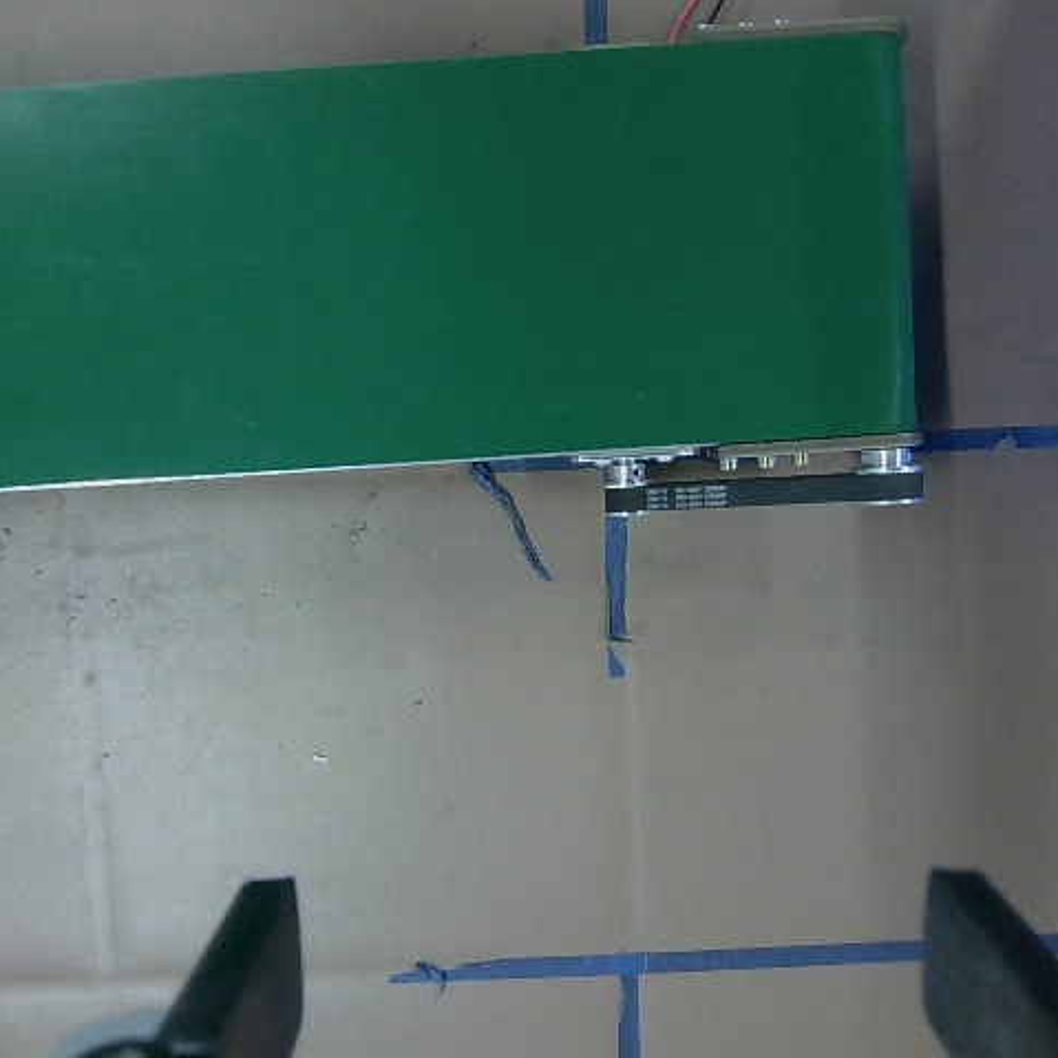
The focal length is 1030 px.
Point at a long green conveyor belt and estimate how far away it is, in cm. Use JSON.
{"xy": [637, 246], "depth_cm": 38.9}
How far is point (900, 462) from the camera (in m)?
0.394
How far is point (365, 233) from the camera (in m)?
0.389
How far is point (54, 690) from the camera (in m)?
0.474
